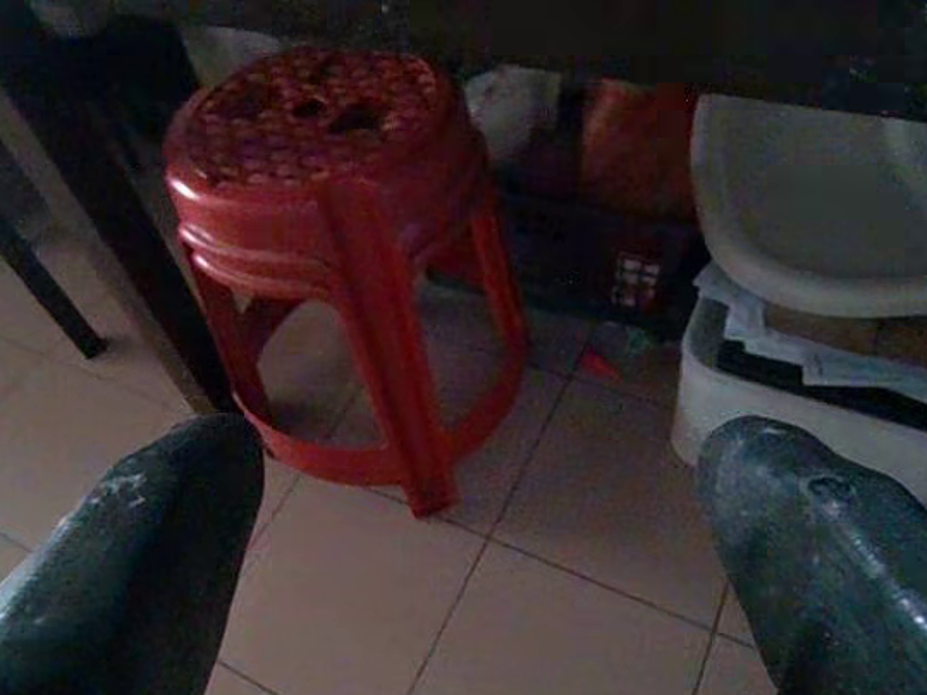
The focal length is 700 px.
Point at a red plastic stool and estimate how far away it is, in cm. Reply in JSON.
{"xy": [327, 172], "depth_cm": 56.9}
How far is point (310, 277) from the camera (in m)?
0.60
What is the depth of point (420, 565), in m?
0.85
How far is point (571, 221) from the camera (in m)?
0.92
